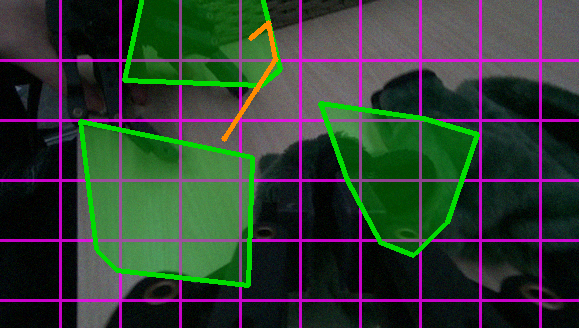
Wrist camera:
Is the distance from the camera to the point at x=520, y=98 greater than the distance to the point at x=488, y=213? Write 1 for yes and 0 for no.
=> 1
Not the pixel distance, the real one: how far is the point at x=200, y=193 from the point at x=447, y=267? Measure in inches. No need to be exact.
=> 7 inches
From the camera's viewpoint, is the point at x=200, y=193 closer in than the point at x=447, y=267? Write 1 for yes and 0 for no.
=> 0
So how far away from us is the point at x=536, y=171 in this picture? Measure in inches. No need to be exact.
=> 6 inches
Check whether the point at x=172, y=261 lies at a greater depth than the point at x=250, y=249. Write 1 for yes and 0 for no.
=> 1
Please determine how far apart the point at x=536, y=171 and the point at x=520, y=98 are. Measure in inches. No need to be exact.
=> 4 inches
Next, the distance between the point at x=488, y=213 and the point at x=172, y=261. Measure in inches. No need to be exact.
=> 7 inches
